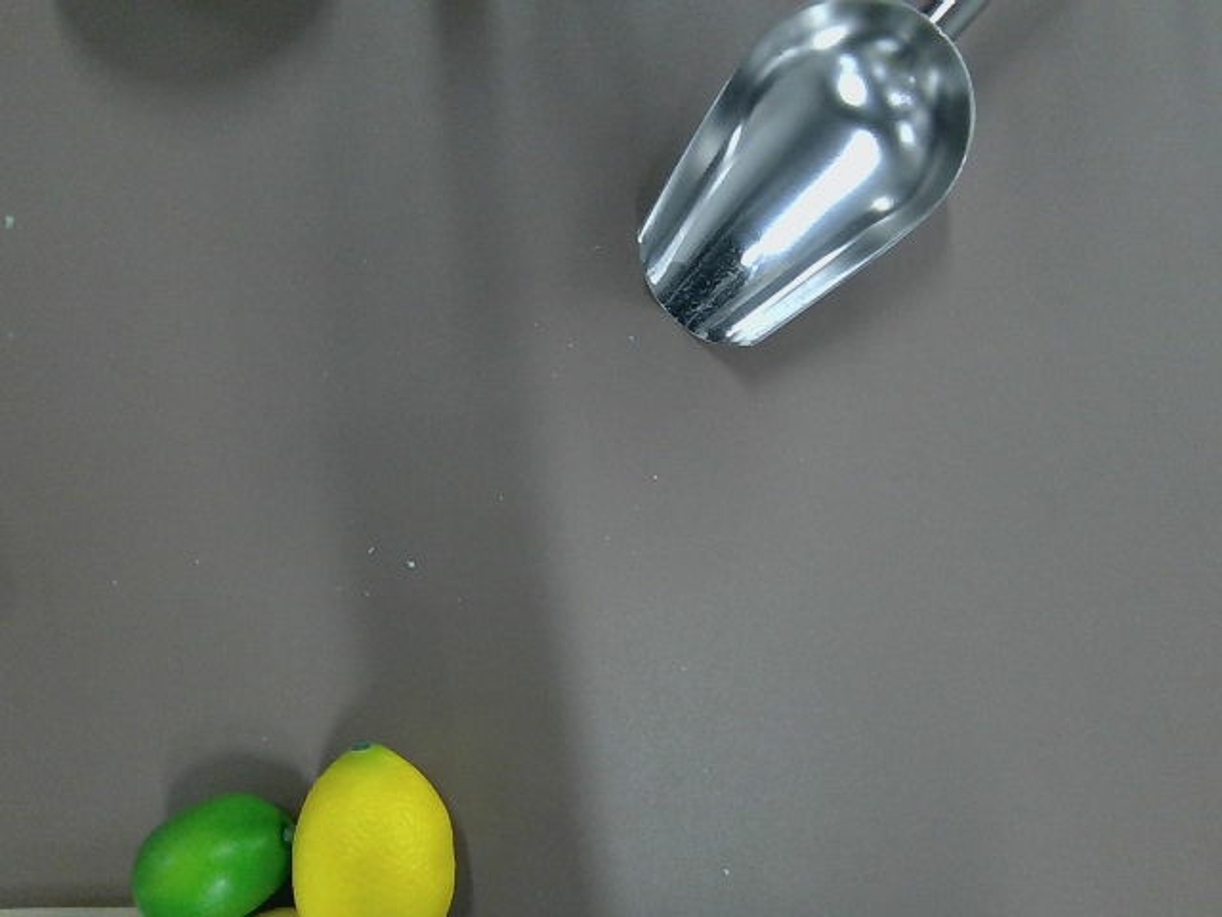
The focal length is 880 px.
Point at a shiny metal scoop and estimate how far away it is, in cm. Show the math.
Location: (829, 144)
Endpoints: (740, 69), (904, 234)
Apparent span = √((904 - 740)² + (234 - 69)²) = 233 px
Actual span ≈ 9.4 cm
Distance = focal length × actual span / apparent span = 880 × 9.4 / 233 = 35.5 cm
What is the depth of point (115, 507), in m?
0.410
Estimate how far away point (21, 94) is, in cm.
40.7
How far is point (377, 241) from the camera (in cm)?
39.8
